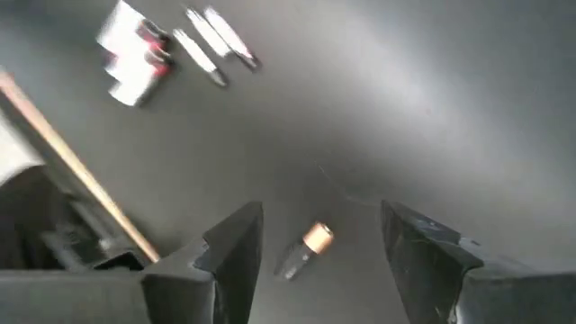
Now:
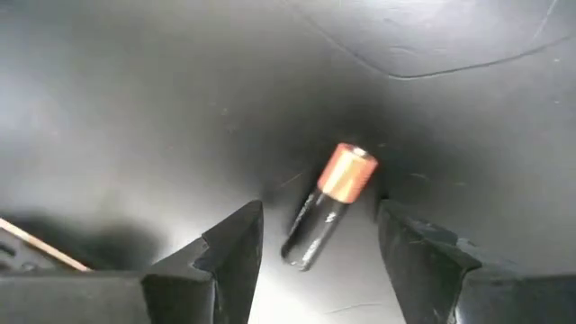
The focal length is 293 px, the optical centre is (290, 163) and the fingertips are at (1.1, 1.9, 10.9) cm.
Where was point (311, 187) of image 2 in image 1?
[299, 235]
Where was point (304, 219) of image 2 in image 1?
[291, 254]
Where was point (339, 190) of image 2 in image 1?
[313, 245]
